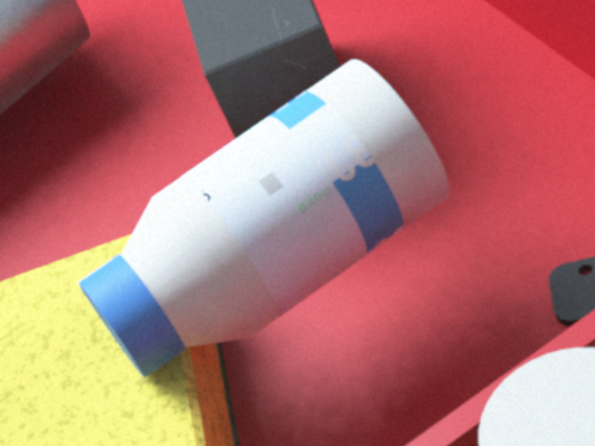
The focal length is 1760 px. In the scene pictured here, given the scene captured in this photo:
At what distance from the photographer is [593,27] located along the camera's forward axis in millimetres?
514

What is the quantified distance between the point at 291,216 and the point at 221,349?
0.08m

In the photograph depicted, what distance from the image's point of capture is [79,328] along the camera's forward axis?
18.80 inches

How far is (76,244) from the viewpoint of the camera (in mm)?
562

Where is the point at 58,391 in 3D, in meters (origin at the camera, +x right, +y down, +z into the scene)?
(-0.063, 0.045, 0.464)

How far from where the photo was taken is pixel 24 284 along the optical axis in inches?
19.55

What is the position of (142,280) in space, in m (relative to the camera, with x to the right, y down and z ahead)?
(-0.039, 0.015, 0.441)

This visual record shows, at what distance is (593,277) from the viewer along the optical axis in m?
0.48

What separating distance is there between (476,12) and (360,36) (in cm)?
4.0

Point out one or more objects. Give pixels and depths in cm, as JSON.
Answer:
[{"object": "bottle", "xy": [269, 220], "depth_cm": 43.7}, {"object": "box", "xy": [250, 15], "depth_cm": 50.7}]

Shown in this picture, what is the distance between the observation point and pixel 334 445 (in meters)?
0.47

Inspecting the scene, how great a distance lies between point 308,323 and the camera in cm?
50.7

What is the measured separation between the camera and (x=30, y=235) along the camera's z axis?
1.879 feet

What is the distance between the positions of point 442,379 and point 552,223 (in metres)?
0.06
